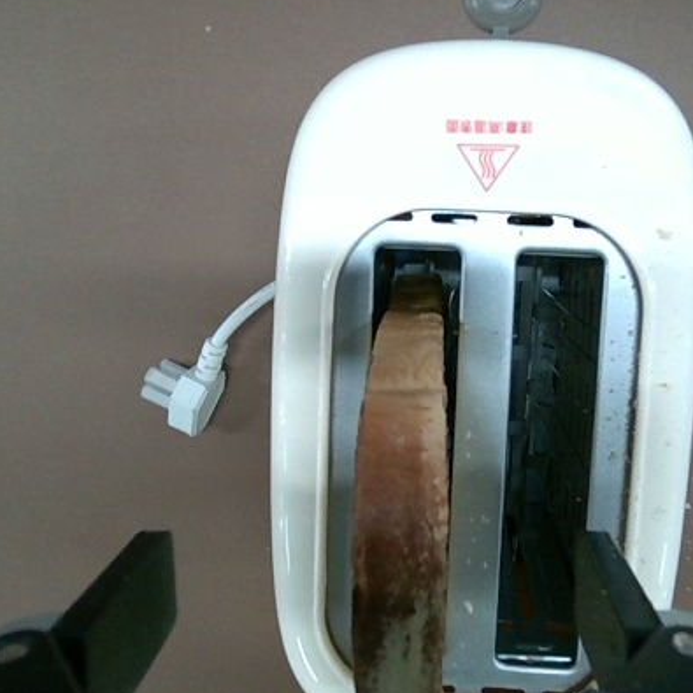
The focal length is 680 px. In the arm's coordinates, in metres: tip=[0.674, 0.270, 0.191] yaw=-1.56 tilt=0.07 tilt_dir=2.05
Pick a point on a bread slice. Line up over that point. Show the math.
Bread slice: at (400, 539)
Going straight down, the gripper lands at: (377, 545)
Error right in the image ≈ 0.010 m
Error up in the image ≈ 0.020 m
Image right, in the arm's axes = (cos(yaw), sin(yaw)) = (cos(-1.56), sin(-1.56)) = (0.011, -1.000)
Image up, in the arm's axes = (-sin(yaw), cos(yaw)) = (1.000, 0.011)
Move = error right × image right + error up × image up = 0.010 × (0.011, -1.000) + 0.020 × (1.000, 0.011) = (0.020, -0.010) m
Goal = tip + move = (0.674, 0.270) + (0.020, -0.010) = (0.694, 0.260) m
Length of the move = √(0.020² + (-0.010)²) = 0.022 m
Lined up to begin with (within 0.02 m)? 0.022 ≥ 0.02, so no
